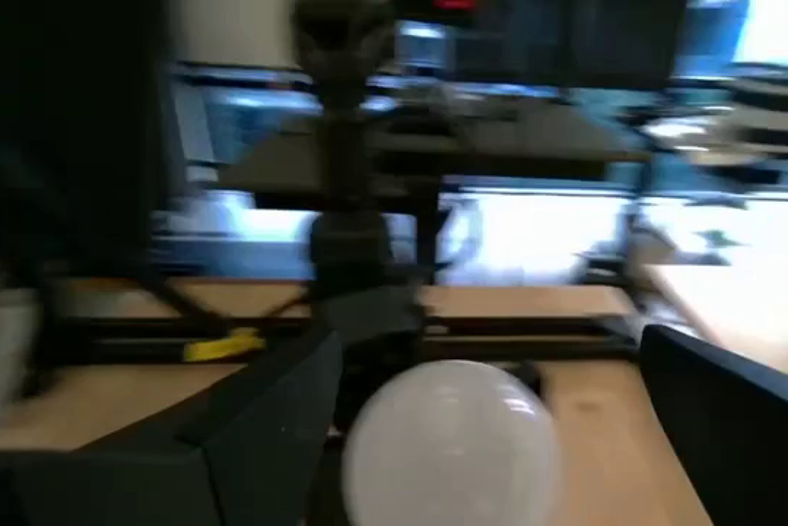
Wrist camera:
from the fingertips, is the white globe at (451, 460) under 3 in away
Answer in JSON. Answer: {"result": true}
